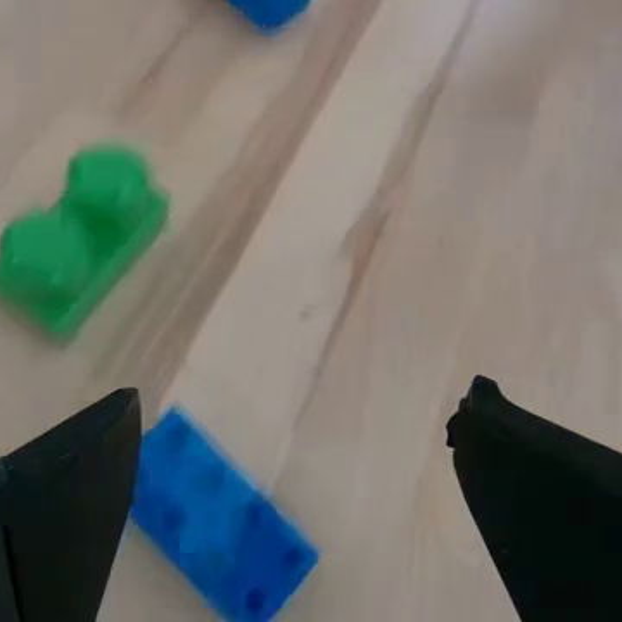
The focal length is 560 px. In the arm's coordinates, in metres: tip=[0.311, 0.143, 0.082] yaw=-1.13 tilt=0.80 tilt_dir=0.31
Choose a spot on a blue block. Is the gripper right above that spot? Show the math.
Blue block: at (241, 552)
Where the gripper would land: (247, 463)
Error right in the image: about -0.003 m
Error up in the image: about -0.024 m
Image right, in the arm's axes = (cos(yaw), sin(yaw)) = (cos(-1.13), sin(-1.13)) = (0.427, -0.904)
Image up, in the arm's axes = (-sin(yaw), cos(yaw)) = (0.904, 0.427)
Move = error right * image right + error up * image up = -0.003 * (0.427, -0.904) + (-0.024) * (0.904, 0.427) = (-0.023, -0.008) m
Target = tip + move = (0.311, 0.143) + (-0.023, -0.008) = (0.288, 0.135) m
Distance to move = sqrt((-0.023)^2 + (-0.008)^2) = 0.024 m
Lined up (within 0.02 m)? 0.024 >= 0.02, so no
